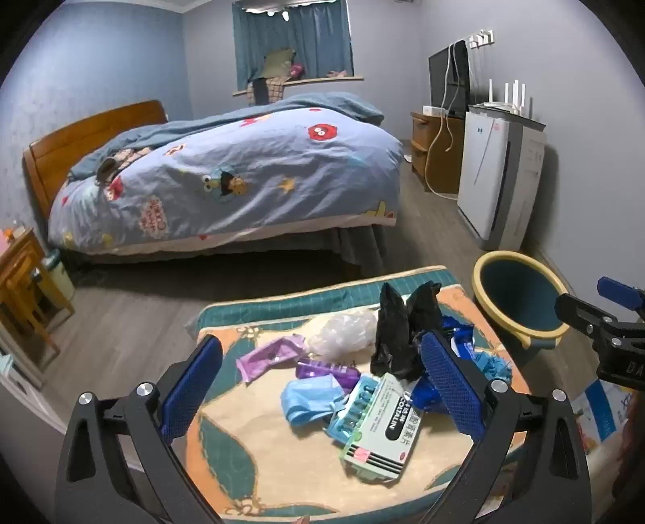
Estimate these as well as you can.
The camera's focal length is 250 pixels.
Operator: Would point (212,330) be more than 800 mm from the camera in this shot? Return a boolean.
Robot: false
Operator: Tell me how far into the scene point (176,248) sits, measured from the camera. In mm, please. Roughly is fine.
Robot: 756
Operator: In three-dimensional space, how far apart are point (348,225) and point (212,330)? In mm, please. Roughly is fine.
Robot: 388
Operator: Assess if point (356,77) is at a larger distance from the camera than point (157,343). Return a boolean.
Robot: true
